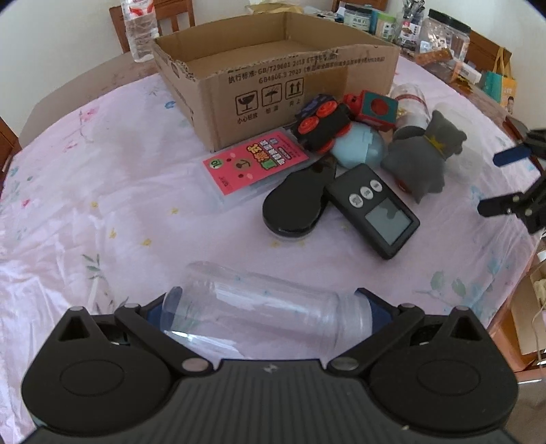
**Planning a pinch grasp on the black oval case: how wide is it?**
1.5 inches

